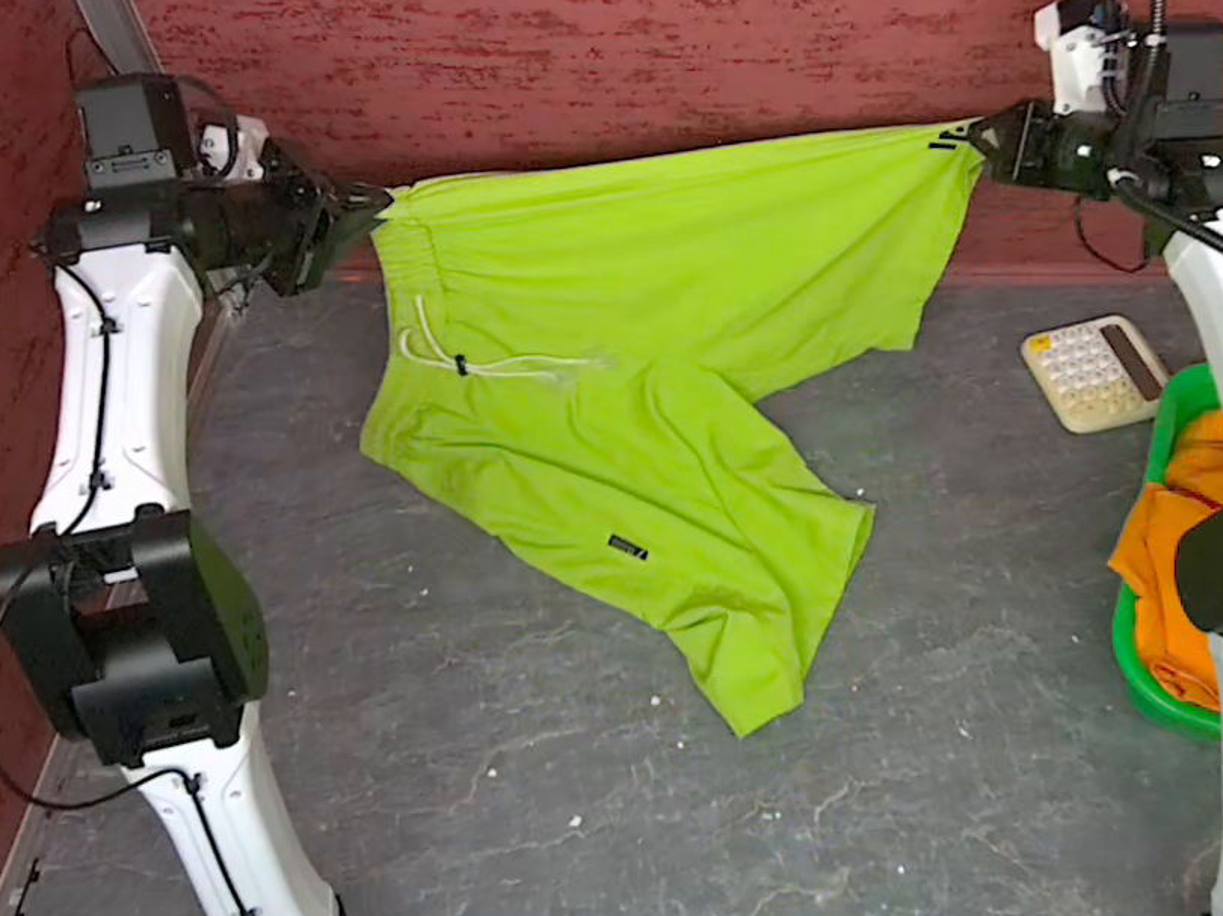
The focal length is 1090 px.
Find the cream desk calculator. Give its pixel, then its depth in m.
(1096, 375), 1.139 m
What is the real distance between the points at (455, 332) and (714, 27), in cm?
37.4
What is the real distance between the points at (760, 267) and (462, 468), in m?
0.34
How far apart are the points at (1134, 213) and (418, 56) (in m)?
0.69
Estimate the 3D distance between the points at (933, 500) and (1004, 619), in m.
0.14
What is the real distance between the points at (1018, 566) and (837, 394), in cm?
25.3
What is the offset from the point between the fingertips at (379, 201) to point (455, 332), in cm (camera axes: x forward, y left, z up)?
13.1, -2.9, -9.9
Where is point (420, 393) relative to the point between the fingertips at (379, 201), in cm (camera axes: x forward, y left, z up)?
16.6, 1.2, -15.4
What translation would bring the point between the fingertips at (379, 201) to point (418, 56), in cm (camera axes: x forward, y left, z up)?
18.9, 2.0, 17.1
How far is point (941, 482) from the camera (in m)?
1.09
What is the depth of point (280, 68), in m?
1.08
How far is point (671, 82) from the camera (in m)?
1.08
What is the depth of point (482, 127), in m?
1.12
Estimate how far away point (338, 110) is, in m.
1.12
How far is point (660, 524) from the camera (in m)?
1.00
